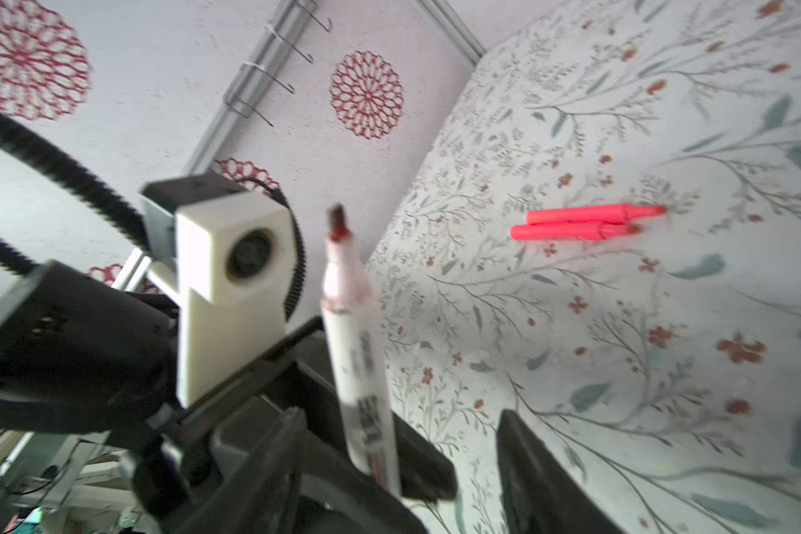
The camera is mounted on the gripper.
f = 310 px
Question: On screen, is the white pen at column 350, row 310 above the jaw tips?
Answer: Yes.

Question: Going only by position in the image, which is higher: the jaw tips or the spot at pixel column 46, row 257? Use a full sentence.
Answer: The spot at pixel column 46, row 257 is higher in the image.

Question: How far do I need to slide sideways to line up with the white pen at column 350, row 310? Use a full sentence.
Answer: The sideways correction needed to align the end effector with the white pen at column 350, row 310 is 0.4 in left.

